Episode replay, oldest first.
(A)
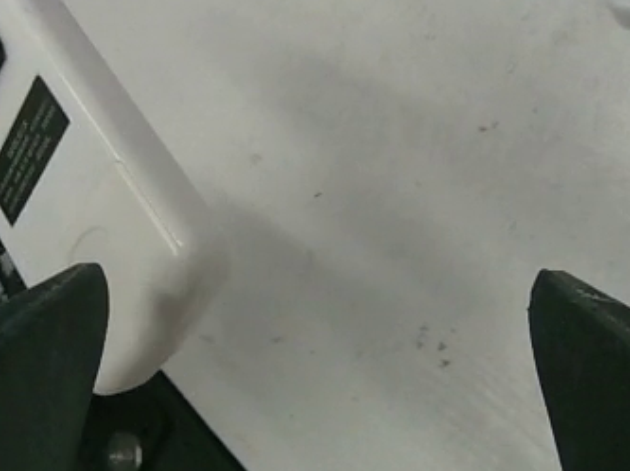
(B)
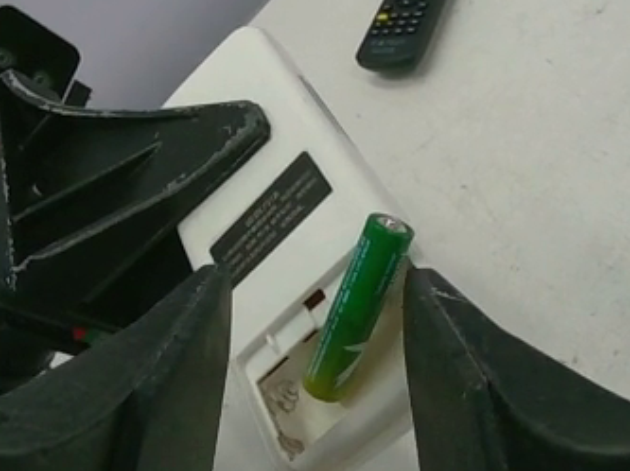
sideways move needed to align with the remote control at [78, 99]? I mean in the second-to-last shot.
About 0.06 m left, I think.
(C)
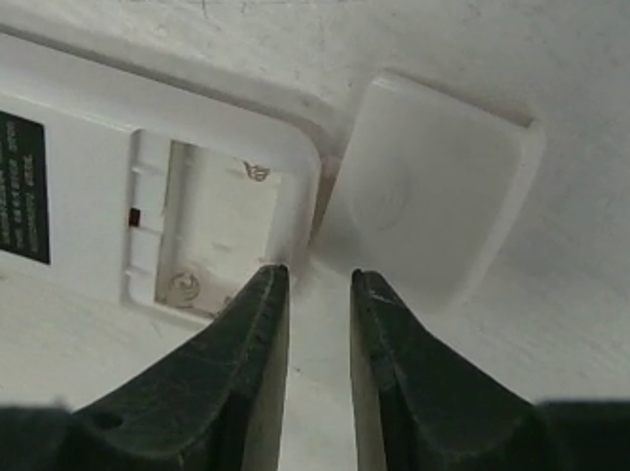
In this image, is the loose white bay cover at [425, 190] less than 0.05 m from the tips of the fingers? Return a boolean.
True
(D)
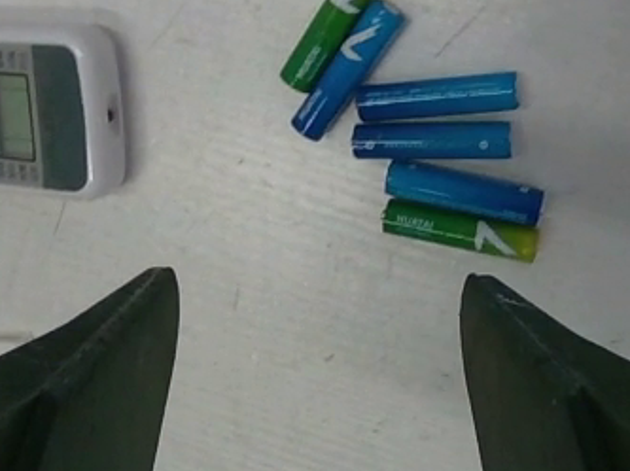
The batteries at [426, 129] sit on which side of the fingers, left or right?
I'd say right.
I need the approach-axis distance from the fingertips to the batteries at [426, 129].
About 0.06 m along the axis.
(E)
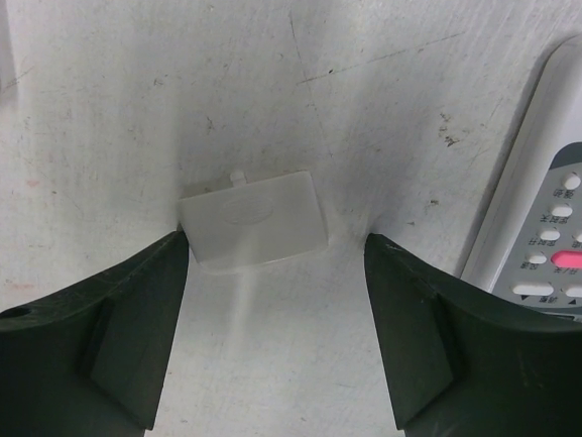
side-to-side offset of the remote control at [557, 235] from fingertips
Just about 0.09 m right.
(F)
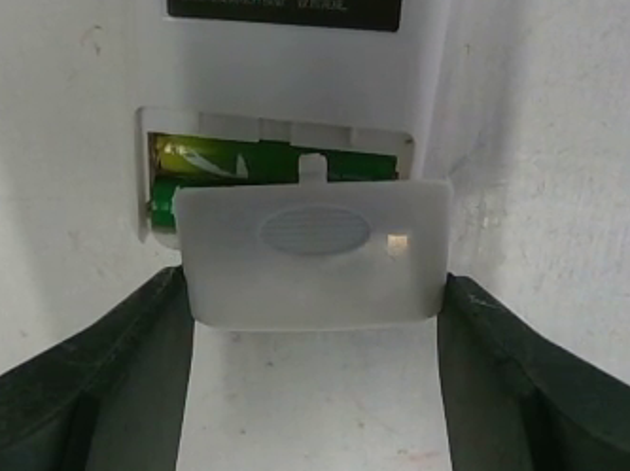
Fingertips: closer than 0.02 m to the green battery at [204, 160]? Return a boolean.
False
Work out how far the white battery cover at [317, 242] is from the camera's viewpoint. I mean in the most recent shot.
0.13 m or so.
